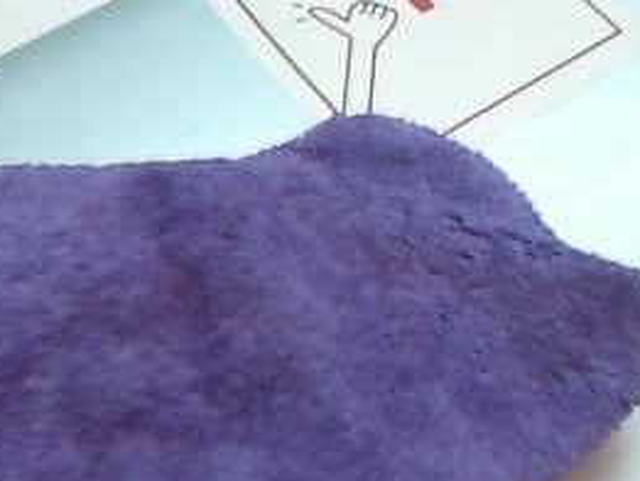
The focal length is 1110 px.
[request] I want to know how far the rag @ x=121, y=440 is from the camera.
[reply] 19.4 centimetres
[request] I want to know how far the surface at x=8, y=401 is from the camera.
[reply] 19.7 centimetres
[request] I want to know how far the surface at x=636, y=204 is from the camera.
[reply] 27.6 centimetres
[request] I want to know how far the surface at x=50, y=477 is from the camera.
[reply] 19.3 centimetres
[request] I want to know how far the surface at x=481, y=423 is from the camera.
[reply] 19.6 centimetres
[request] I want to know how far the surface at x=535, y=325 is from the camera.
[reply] 21.2 centimetres
